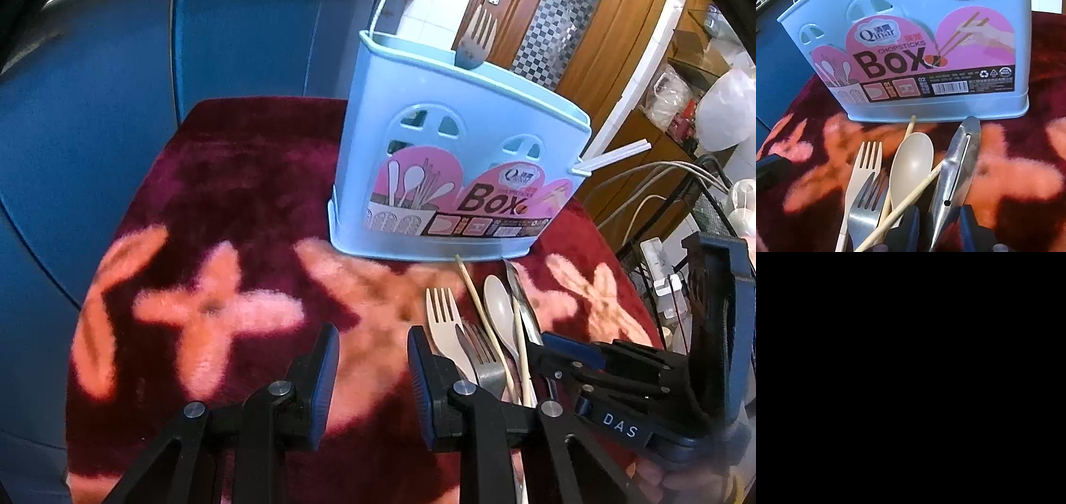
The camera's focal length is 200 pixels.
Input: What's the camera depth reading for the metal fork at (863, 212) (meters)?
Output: About 0.130 meters.
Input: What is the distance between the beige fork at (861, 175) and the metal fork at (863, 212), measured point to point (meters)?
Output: Estimated: 0.035 meters.
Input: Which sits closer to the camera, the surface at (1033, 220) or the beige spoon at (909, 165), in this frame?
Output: The nearer one is the surface at (1033, 220).
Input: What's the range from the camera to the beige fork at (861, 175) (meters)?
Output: The beige fork at (861, 175) sits about 0.158 meters away.
